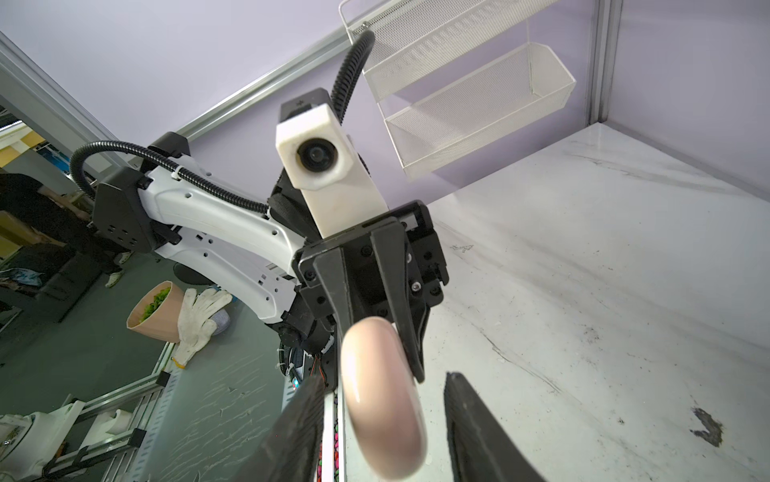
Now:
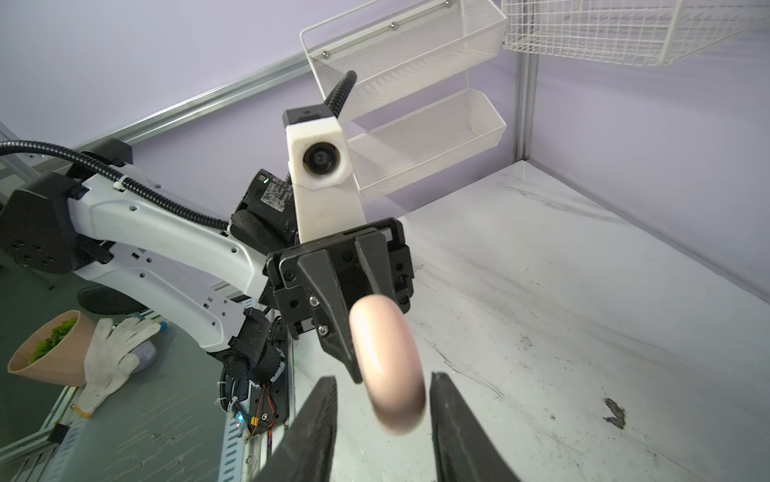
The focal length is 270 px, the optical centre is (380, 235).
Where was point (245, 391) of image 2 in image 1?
[300, 359]
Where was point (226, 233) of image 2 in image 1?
[267, 216]
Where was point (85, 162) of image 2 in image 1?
[149, 156]
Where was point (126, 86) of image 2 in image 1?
[189, 83]
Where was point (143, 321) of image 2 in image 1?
[219, 292]
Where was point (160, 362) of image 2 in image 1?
[233, 328]
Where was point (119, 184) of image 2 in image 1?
[176, 174]
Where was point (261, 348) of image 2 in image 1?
[310, 322]
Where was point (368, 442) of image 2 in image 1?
hidden
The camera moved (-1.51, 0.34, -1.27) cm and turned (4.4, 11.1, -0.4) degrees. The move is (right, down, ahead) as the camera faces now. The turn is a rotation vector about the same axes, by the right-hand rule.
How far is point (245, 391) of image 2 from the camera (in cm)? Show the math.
In image 1: (300, 359)
Lens distortion: small, but non-square pixels can throw off triangulation
Depth by eye ≈ 50.9 cm
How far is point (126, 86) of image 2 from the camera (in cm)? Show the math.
In image 1: (189, 83)
Lens distortion: small, but non-square pixels can throw off triangulation
Depth by eye ≈ 47.2 cm
